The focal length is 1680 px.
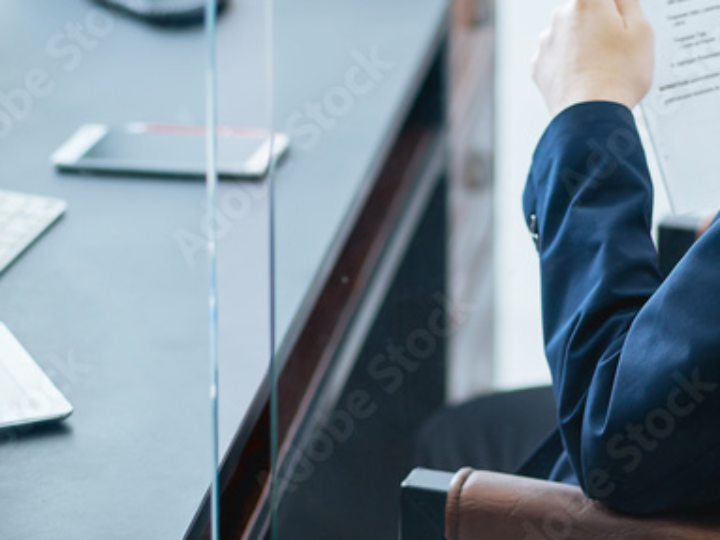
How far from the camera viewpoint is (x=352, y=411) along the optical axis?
1134mm

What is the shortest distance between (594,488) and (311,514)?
189 millimetres

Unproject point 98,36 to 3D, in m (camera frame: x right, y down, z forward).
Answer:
(-0.29, -0.26, 1.88)

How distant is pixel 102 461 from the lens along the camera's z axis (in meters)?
1.08

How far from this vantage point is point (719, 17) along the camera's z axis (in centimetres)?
105

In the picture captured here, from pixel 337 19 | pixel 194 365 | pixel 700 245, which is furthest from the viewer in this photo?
pixel 337 19

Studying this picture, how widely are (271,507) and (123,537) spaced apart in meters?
0.10

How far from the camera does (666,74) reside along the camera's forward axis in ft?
3.44

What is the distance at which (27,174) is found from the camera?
5.08 ft

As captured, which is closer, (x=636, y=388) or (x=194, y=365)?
(x=636, y=388)

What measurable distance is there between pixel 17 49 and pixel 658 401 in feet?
3.65

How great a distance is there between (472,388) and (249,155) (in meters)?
0.53

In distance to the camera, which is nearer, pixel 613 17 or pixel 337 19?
pixel 613 17

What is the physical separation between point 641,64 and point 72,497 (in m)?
0.44

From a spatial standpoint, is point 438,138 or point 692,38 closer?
point 692,38

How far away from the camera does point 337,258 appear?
140 centimetres

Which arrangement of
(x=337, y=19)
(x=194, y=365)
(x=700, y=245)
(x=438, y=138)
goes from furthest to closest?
(x=337, y=19) > (x=438, y=138) > (x=194, y=365) > (x=700, y=245)

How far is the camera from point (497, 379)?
1084 mm

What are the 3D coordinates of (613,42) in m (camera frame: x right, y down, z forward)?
(0.16, -0.14, 1.04)

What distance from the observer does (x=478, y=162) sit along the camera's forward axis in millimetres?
1238

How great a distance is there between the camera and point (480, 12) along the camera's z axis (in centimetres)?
151

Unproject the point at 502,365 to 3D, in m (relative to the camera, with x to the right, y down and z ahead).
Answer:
(0.09, 0.06, 1.08)

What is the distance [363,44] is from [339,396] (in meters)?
0.63
